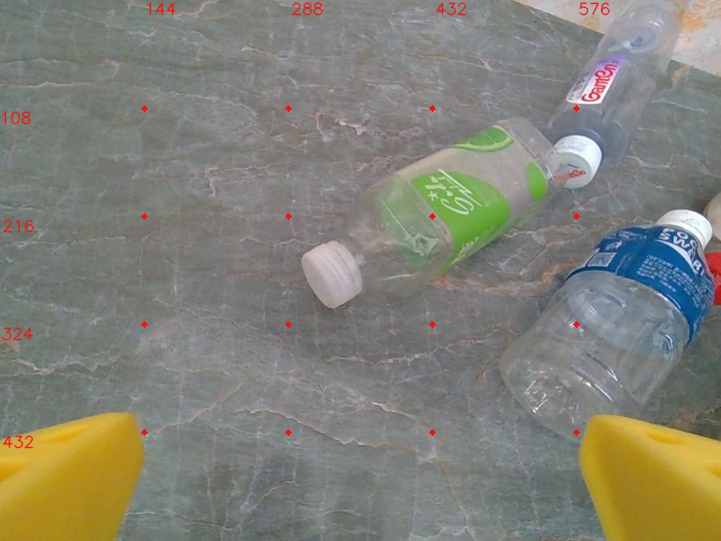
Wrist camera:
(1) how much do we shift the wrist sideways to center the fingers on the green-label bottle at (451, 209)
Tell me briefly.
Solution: Looks like 45 mm right.
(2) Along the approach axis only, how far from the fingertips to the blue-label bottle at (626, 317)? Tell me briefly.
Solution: I'd say 121 mm.
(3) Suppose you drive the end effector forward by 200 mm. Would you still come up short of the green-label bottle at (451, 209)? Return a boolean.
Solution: False
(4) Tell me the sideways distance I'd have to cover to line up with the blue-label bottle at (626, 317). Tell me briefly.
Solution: Roughly 133 mm right for the blue-label bottle at (626, 317).
